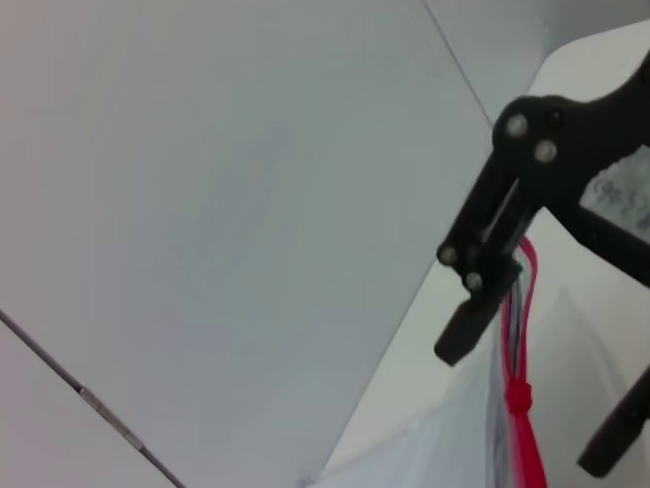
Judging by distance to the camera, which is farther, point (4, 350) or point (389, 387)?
point (389, 387)

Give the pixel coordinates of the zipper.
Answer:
(531, 478)

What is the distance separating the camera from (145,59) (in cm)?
39.6

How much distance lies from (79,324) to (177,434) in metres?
0.08

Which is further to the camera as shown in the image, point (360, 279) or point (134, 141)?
point (360, 279)

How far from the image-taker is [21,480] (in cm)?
34.7

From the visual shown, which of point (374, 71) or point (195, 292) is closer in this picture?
point (195, 292)

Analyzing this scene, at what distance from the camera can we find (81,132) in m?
0.37

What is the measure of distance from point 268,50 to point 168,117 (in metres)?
0.08

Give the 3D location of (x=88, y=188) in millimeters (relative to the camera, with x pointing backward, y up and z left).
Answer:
(-374, 27, 114)

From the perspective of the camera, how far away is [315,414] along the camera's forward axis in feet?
1.55

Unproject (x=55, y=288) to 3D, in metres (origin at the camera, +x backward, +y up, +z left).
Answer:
(-0.361, -0.021, 0.125)

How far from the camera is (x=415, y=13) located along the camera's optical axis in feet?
1.80

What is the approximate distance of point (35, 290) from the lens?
0.35 m

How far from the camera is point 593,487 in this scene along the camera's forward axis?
36.9 cm

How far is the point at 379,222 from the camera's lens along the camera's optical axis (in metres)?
0.52

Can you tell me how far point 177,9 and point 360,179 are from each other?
162mm

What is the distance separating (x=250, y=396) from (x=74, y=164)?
6.33 inches
